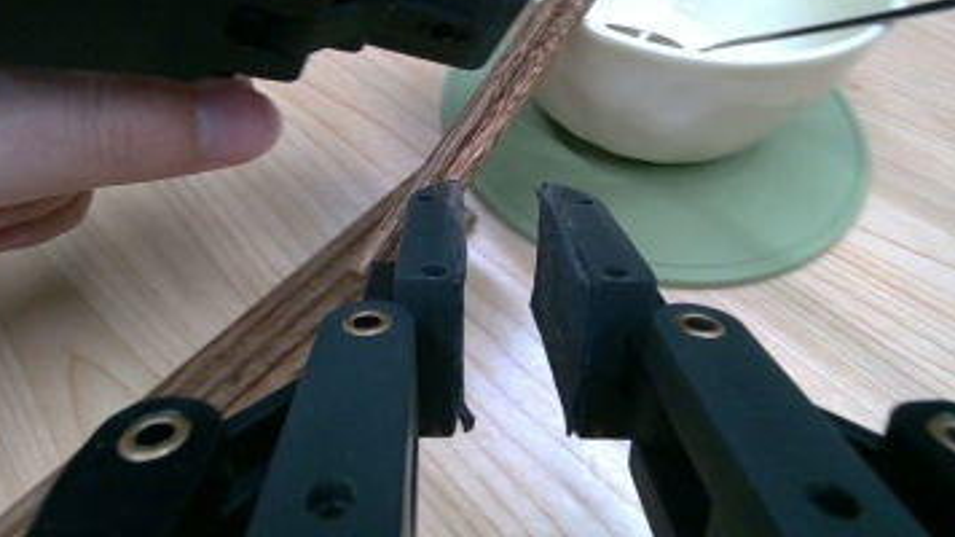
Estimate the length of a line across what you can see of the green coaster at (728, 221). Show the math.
Actual size ≈ 13.5 cm
Edges: (484, 199), (868, 185)
Apparent size = √((868 - 484)² + (199 - 185)²) = 384 px
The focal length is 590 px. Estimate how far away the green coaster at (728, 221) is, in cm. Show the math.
Depth = focal length × actual size / apparent size = 590 × 13.5 / 384 = 20.7 cm
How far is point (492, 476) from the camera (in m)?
0.15
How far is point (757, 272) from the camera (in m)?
0.18
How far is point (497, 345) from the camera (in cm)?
17.1
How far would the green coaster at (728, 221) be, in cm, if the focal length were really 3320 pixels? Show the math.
Depth = focal length × actual size / apparent size = 3320 × 13.5 / 384 = 116.7 cm
